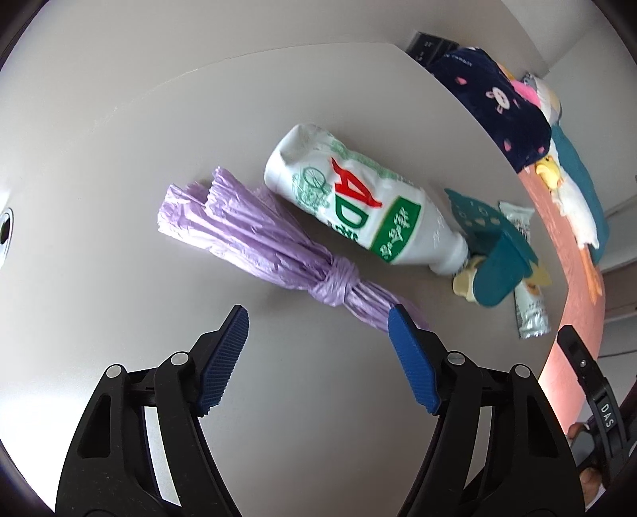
> I'd like the distance from the camera to pixel (222, 184).
3.9 in
> Tell me the distance between the camera and pixel (132, 215).
5.0 in
> I'd like the distance from the camera to pixel (278, 152).
4.6 in
> What's the depth of pixel (376, 118) in this frame?
7.9 in
